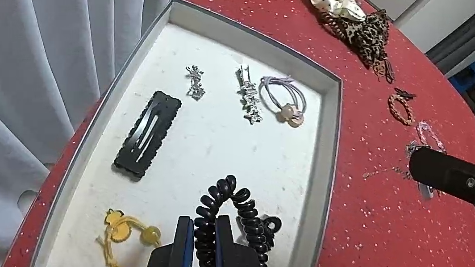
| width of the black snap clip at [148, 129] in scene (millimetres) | 28 |
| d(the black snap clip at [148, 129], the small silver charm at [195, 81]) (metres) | 0.071 |
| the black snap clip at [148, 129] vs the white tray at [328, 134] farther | white tray |
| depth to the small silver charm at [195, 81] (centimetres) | 26.4 |
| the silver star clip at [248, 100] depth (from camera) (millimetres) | 271 |
